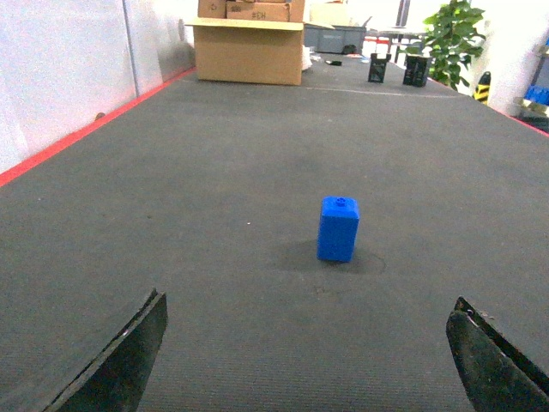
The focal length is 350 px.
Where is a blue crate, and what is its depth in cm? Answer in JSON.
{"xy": [340, 215], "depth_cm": 41.3}
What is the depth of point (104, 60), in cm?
96.6
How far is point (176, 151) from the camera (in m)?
0.764
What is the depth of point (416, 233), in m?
0.513
